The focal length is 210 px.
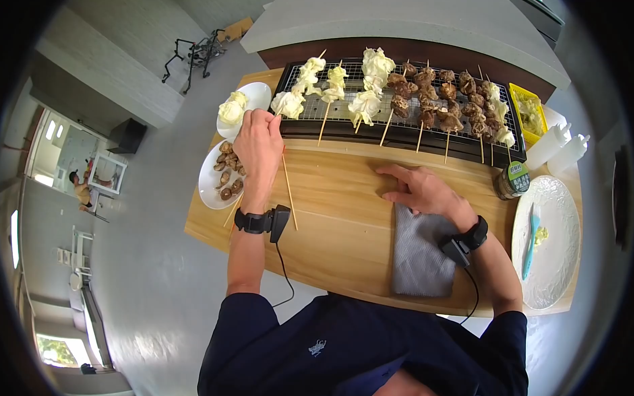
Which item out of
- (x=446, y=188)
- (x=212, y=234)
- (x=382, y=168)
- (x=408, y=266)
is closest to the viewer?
(x=446, y=188)

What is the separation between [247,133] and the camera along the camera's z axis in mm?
316

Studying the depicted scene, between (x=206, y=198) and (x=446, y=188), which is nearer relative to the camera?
(x=446, y=188)

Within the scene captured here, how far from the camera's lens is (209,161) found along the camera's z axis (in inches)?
21.32

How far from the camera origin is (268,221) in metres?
0.37

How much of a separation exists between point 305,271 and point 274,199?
0.578 feet

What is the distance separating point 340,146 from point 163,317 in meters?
2.48

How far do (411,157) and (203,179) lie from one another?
0.55 m

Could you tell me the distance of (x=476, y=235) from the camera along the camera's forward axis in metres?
0.25

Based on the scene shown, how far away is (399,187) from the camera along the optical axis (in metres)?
0.38

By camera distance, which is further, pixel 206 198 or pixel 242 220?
pixel 206 198

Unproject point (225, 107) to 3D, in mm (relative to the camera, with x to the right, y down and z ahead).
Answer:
(-268, -268, 529)

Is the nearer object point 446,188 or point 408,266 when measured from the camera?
point 446,188

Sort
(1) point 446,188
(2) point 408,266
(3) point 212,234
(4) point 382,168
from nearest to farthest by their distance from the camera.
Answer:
(1) point 446,188 → (2) point 408,266 → (4) point 382,168 → (3) point 212,234

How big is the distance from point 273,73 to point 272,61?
0.11 meters

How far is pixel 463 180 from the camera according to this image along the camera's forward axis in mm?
348

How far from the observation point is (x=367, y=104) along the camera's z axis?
1.244 feet

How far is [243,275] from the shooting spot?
34.2 cm

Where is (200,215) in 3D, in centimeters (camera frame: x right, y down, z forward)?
(-34.0, 5.2, 53.6)

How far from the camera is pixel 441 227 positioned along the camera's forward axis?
0.35 m

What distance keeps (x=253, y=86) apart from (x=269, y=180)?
38.5cm

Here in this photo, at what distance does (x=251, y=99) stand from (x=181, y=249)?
168.1cm

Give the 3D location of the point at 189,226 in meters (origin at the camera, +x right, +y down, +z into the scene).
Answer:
(-0.392, 0.087, 0.549)
